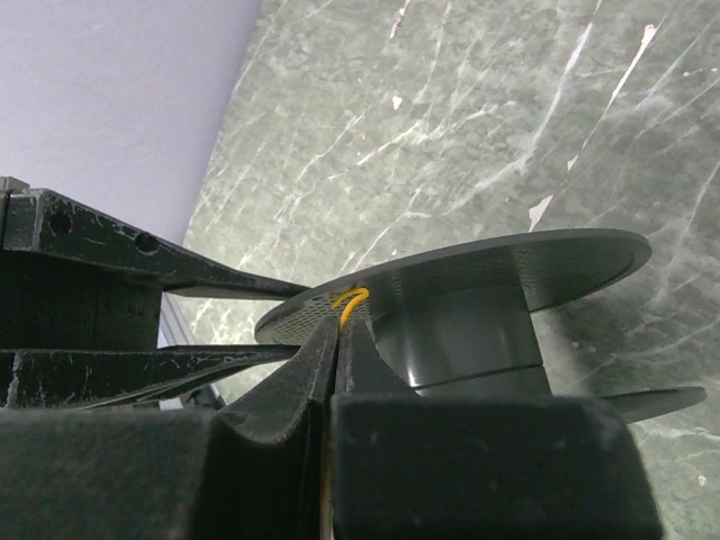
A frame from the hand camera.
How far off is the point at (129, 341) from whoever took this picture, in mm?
about 211 millimetres
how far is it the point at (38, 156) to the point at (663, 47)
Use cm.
about 68.5 centimetres
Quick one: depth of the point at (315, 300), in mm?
about 197 millimetres
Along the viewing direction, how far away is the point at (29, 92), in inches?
about 22.9 inches
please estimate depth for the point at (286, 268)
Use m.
about 0.554 metres
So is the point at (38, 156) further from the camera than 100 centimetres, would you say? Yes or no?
no
